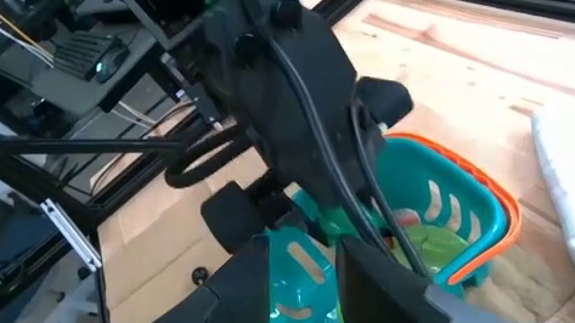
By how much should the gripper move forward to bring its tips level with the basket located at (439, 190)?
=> 10.6 inches
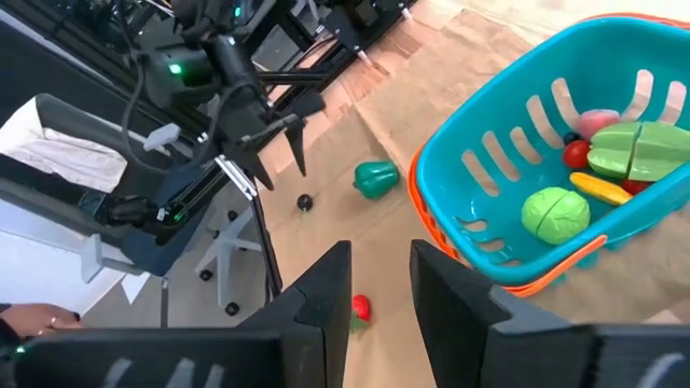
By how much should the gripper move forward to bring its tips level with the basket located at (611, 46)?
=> 9.0 inches
